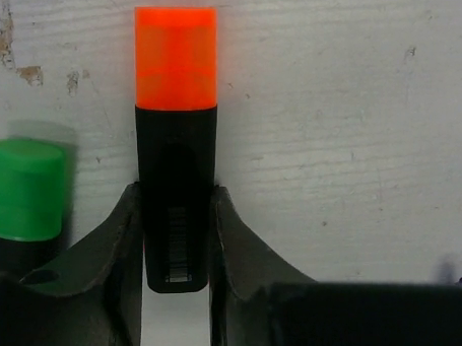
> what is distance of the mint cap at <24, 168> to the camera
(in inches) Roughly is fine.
5 inches.
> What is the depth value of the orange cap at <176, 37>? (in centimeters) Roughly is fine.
12 centimeters.
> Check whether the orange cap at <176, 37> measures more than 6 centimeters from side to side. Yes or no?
No.
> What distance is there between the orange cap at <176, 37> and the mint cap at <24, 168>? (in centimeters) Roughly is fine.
7 centimeters.
